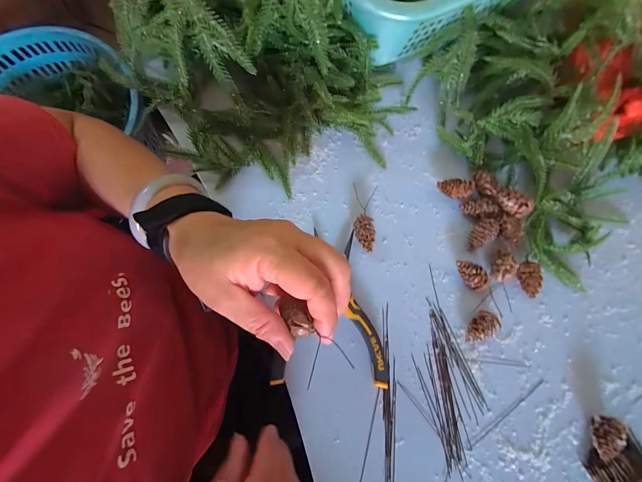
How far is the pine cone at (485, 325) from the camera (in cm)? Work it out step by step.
Edge pixels: (467, 327), (501, 326)
Actual size ≈ 3.3 cm
Size in the image = sqrt((501 - 467)^2 + (327 - 326)^2) = 34 px
Focal length ≈ 310 px
Distance = focal length * actual size / size in the image = 310 * 3.3 / 34 = 30.1 cm
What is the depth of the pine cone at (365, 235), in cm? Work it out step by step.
Edge pixels: (360, 213), (369, 252)
Actual size ≈ 4.0 cm
Size in the image = sqrt((369 - 360)^2 + (252 - 213)^2) = 40 px
Distance = focal length * actual size / size in the image = 310 * 4.0 / 40 = 31.0 cm
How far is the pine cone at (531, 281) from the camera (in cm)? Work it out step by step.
Edge pixels: (530, 261), (530, 297)
Actual size ≈ 3.7 cm
Size in the image = 297 - 261 = 36 px
Distance = focal length * actual size / size in the image = 310 * 3.7 / 36 = 31.9 cm
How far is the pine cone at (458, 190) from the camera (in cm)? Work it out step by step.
Edge pixels: (437, 185), (474, 191)
Actual size ≈ 4.0 cm
Size in the image = sqrt((474 - 437)^2 + (191 - 185)^2) = 37 px
Distance = focal length * actual size / size in the image = 310 * 4.0 / 37 = 33.5 cm
